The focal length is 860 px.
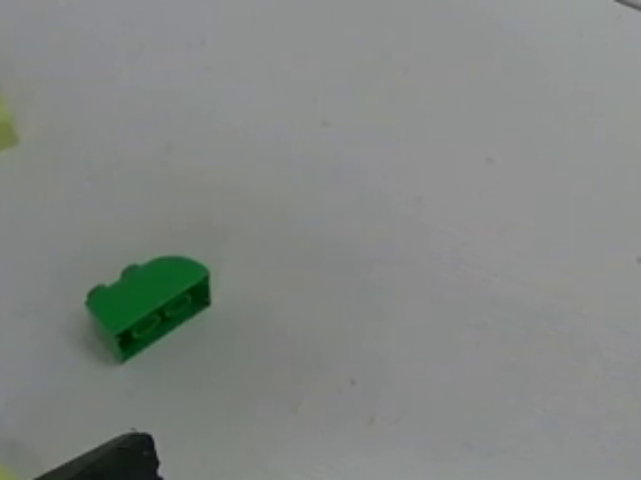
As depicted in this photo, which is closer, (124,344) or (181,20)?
(124,344)

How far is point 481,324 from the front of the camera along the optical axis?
39.9 centimetres

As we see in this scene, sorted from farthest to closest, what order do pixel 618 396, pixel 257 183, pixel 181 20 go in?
pixel 181 20
pixel 257 183
pixel 618 396

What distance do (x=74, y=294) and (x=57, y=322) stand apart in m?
0.015

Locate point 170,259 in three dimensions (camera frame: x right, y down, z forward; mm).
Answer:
(-61, 9, 366)

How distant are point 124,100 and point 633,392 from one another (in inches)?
11.10

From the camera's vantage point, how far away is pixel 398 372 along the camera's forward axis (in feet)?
1.255

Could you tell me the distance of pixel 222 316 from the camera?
389 mm

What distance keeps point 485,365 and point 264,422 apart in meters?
0.104

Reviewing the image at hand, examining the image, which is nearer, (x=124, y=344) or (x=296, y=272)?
(x=124, y=344)

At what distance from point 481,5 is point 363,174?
14.0 cm

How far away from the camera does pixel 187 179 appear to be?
422 mm

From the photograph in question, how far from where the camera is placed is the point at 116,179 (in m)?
0.417

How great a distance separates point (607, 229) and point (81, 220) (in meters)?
0.256

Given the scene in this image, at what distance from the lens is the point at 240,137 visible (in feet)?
1.430

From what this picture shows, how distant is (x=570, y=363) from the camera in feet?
1.291

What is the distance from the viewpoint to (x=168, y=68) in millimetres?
452

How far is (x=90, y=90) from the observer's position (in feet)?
1.446

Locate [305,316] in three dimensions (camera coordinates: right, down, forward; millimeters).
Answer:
(-6, 35, 392)

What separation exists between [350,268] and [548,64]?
0.585ft

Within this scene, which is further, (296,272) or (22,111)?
(22,111)

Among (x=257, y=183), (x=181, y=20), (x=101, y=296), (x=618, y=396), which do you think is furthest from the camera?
(x=181, y=20)

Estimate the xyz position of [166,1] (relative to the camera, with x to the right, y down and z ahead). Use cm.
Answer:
(-7.8, -12.2, 47.4)
